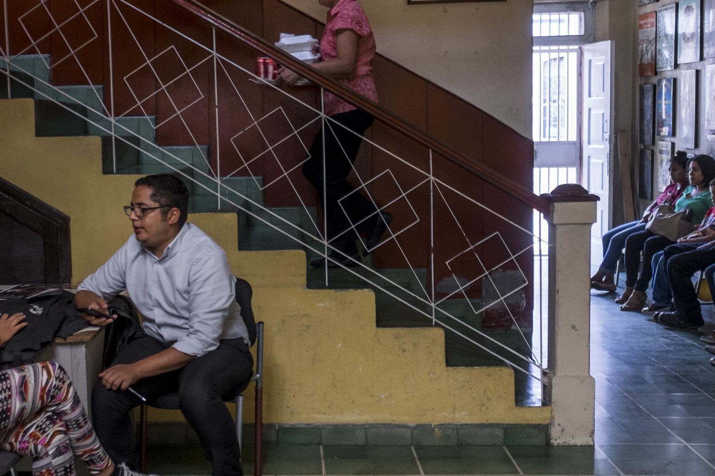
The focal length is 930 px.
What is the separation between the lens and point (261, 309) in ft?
12.9

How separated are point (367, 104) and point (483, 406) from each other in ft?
4.48

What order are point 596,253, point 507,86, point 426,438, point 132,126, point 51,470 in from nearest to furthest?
1. point 51,470
2. point 426,438
3. point 132,126
4. point 507,86
5. point 596,253

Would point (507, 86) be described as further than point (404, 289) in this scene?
Yes

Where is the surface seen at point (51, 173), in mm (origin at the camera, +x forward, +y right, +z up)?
(4037, -1337, 282)

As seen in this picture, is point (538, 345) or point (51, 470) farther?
point (538, 345)

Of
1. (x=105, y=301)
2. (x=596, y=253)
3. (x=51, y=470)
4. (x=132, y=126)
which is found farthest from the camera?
(x=596, y=253)

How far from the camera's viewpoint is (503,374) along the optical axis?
12.8 ft

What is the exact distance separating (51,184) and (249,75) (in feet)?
4.93

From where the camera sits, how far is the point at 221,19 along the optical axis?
3.92 m

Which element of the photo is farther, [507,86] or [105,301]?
[507,86]

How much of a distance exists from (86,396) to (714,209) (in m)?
4.90

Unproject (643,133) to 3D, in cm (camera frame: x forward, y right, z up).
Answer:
(894, 275, 100)

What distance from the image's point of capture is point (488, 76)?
5556 mm

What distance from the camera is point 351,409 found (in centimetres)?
397

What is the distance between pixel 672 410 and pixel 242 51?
3.05 metres

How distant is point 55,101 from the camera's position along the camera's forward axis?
4125 millimetres

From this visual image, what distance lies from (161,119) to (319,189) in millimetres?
1240

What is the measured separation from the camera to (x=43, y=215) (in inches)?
160

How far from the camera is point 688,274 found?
6.34 m

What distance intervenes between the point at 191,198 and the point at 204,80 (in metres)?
1.29

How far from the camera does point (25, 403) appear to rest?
2.80 meters

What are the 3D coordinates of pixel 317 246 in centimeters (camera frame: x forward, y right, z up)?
(454, -19, -4)
